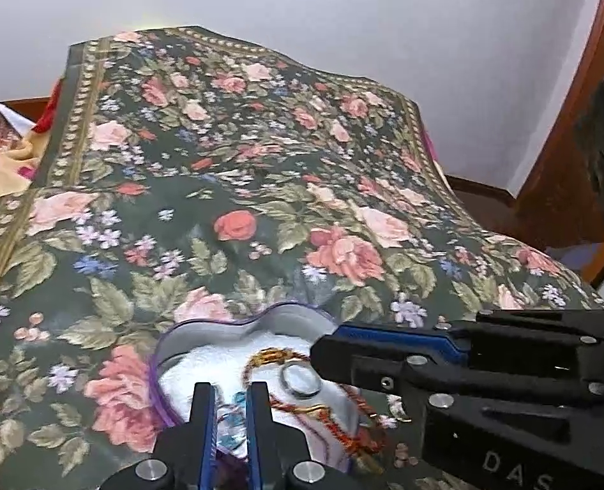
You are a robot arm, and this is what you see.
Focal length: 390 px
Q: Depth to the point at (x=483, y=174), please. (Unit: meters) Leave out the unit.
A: 2.153
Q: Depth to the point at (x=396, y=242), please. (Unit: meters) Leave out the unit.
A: 0.320
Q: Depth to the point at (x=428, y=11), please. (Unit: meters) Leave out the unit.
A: 1.423
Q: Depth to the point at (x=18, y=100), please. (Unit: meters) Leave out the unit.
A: 0.697
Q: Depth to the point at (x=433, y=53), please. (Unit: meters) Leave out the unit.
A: 1.567
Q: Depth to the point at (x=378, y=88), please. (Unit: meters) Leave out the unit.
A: 0.863
